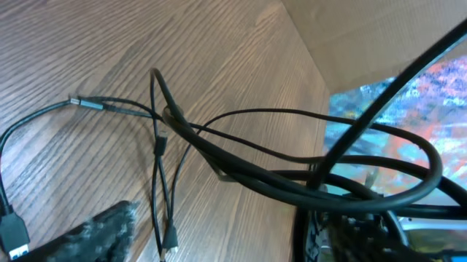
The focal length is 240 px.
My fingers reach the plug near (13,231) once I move 0.18 metres left, 0.09 metres down and 0.07 metres forward.
